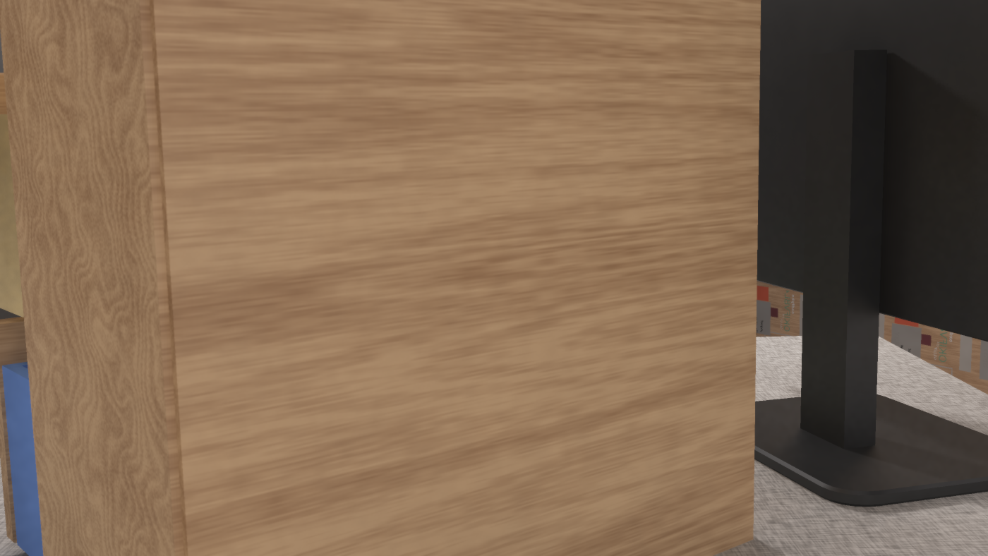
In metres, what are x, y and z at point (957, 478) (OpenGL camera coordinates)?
(0.292, -0.126, -0.696)

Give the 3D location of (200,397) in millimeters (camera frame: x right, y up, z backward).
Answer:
(-108, -44, -405)

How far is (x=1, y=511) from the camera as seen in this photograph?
0.700m

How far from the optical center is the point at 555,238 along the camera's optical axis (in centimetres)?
50.9

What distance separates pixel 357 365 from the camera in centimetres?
44.7

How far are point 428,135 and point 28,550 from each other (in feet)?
1.128

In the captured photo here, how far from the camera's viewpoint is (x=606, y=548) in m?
0.552

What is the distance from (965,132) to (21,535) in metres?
0.596

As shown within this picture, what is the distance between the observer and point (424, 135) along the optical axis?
457 millimetres

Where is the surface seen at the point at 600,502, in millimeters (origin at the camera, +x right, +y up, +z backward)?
(53, -111, -546)

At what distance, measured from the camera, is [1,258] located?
1.932 feet

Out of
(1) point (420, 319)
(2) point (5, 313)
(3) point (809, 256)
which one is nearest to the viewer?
(1) point (420, 319)

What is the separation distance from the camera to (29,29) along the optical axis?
1.555 ft

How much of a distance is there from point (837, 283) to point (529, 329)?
1.097ft

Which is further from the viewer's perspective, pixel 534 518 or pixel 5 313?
pixel 5 313

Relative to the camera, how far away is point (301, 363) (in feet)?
1.412

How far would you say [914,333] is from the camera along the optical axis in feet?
12.437

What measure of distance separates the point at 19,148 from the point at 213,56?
6.27 inches

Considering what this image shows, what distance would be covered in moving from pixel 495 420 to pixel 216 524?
13.6 cm

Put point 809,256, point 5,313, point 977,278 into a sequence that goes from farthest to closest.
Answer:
point 5,313 → point 809,256 → point 977,278

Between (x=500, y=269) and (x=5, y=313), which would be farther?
(x=5, y=313)

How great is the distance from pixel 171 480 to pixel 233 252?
87 mm
